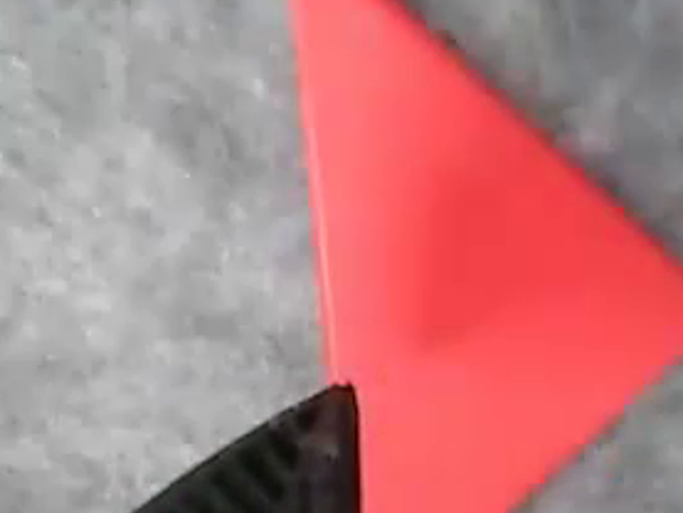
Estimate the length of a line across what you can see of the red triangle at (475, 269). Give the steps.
Actual size ≈ 4.4 cm
Edges: (322, 284), (664, 252)
Apparent size = √((664 - 322)² + (284 - 252)²) = 343 px
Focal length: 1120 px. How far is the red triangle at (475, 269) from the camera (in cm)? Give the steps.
Distance from the camera = focal length × actual size / apparent size = 1120 × 4.4 / 343 = 14.4 cm
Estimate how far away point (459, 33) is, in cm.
13.5
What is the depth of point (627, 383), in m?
0.151
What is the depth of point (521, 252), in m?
0.145
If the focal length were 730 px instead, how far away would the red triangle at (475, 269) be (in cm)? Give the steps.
Distance from the camera = focal length × actual size / apparent size = 730 × 4.4 / 343 = 9.4 cm
